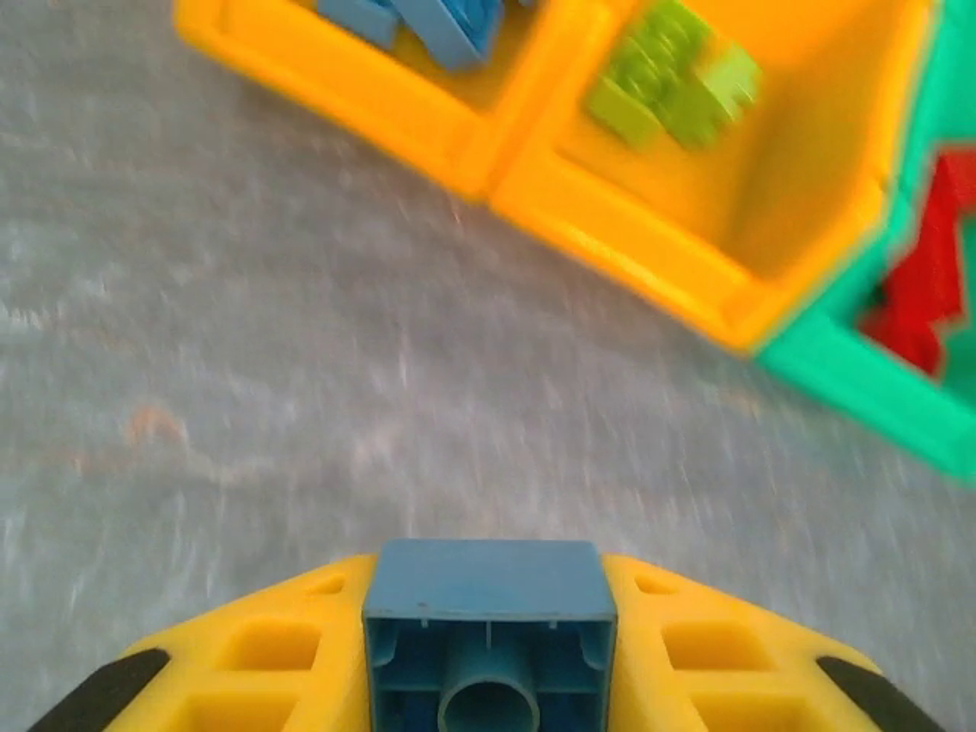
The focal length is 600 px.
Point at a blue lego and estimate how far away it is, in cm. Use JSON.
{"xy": [493, 633], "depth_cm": 7.1}
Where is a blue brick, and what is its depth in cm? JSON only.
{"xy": [455, 29], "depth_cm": 22.9}
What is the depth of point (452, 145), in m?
0.211
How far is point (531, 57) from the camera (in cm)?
19.1
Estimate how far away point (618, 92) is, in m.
0.249
